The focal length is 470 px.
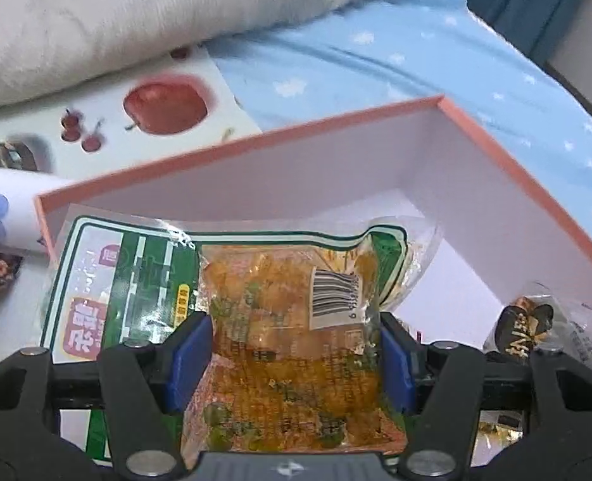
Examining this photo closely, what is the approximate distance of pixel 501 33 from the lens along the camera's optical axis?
2.052m

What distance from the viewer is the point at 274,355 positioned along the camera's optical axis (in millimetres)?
141

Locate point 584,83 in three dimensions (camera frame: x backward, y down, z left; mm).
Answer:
(-1906, -744, -1411)

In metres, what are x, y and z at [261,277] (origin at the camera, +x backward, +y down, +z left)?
(-0.152, 0.012, 0.011)

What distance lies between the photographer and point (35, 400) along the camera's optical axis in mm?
74

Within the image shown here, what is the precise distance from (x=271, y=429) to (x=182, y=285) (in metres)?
0.054

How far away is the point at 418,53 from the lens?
2.149 ft

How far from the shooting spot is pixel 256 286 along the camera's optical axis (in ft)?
0.495

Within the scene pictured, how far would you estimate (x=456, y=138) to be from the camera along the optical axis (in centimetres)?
38.5

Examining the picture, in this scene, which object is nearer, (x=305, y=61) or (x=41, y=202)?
(x=41, y=202)

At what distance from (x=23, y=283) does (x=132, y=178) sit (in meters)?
0.140

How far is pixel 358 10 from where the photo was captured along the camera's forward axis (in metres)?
0.684

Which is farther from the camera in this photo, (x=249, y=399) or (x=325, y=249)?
(x=325, y=249)

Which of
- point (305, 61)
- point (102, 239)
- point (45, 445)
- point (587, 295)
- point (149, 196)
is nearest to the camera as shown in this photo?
point (45, 445)

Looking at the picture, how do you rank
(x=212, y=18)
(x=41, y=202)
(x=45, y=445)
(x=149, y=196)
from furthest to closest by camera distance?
(x=212, y=18) > (x=149, y=196) > (x=41, y=202) > (x=45, y=445)

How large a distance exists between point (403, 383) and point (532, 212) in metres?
0.298

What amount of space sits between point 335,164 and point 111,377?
307 mm

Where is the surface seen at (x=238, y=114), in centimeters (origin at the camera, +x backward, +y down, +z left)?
(-47.2, -12.9, 5.9)

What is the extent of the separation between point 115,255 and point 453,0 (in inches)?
34.85

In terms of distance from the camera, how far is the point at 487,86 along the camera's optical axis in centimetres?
65.8

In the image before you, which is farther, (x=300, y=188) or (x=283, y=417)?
(x=300, y=188)

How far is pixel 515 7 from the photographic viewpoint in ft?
6.309

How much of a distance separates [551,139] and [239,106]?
1.510 ft
